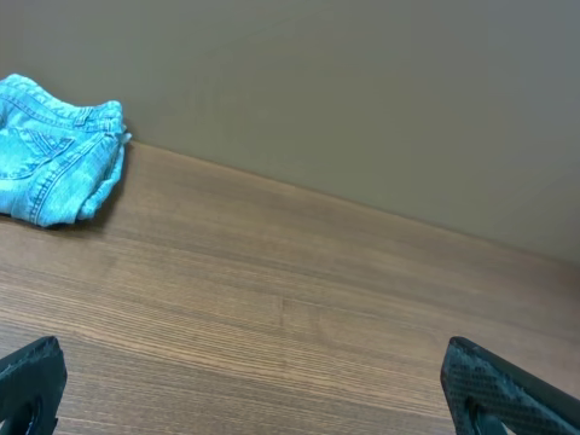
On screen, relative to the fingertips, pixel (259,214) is higher.
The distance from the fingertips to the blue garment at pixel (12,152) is 436 mm.
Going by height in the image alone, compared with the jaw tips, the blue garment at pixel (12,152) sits higher.
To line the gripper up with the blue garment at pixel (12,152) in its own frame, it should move 267 mm left and 50 mm down.
